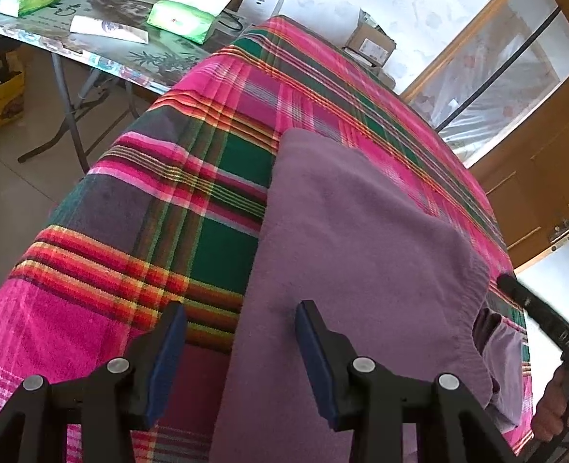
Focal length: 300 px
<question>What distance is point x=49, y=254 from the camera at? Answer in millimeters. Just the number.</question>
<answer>97</answer>
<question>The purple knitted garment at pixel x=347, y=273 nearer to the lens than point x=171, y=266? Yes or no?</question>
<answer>no</answer>
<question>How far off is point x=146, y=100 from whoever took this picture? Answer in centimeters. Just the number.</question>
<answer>101.8</answer>
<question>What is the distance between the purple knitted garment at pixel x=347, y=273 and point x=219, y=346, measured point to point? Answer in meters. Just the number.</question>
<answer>0.074</answer>
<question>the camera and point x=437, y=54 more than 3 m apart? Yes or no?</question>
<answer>no</answer>
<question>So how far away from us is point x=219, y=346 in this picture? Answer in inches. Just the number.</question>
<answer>4.9</answer>
